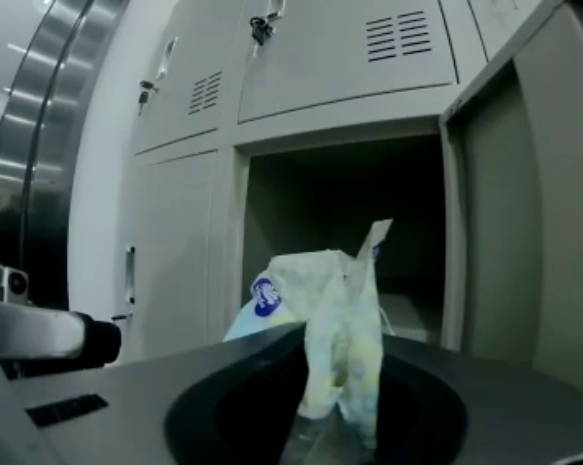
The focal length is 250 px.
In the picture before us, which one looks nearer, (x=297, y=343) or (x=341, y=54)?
(x=297, y=343)

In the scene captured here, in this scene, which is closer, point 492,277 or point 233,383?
point 233,383

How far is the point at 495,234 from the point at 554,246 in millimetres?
64

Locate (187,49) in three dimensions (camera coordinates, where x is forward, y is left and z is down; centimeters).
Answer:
(40.1, 21.7, -35.0)

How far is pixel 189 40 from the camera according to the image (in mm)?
404

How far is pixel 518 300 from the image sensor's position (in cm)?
10.9

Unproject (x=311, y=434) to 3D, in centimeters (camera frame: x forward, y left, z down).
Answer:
(9.2, -0.6, 8.7)

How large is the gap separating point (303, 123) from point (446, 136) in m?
0.149

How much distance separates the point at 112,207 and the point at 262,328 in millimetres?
528

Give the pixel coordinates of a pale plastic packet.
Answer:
[316, 318]

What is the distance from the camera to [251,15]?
0.314 metres

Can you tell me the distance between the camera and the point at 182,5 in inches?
17.99

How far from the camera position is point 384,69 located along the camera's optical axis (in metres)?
0.208

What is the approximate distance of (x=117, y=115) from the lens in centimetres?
47.6

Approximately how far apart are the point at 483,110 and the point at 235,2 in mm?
465

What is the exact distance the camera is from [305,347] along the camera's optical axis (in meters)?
0.102

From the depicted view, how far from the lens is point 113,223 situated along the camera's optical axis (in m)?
0.500

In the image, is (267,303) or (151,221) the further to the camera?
(151,221)
